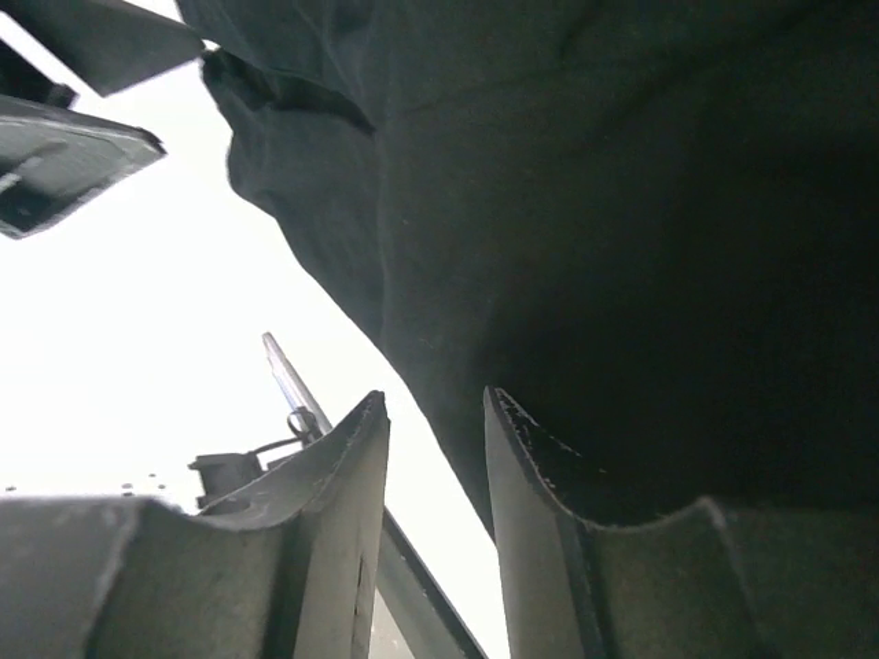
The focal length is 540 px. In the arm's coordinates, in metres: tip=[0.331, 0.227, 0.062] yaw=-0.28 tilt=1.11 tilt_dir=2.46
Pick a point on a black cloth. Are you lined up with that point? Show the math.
Black cloth: pixel (599, 209)
Spot straight below the gripper: (491, 382)
Offset right in the image: about 0.025 m
Offset up in the image: about 0.057 m
Image right, in the arm's axes = (cos(yaw), sin(yaw)) = (cos(-0.28), sin(-0.28)) = (0.961, -0.276)
Image up, in the arm's axes = (-sin(yaw), cos(yaw)) = (0.276, 0.961)
Move = offset right * image right + offset up * image up = 0.025 * (0.961, -0.276) + 0.057 * (0.276, 0.961) = (0.040, 0.048) m
New position = tip + move = (0.331, 0.227) + (0.040, 0.048) = (0.371, 0.275) m
Distance to move = sqrt(0.040^2 + 0.048^2) = 0.062 m
Lined up (within 0.02 m)? 0.062 >= 0.02, so no
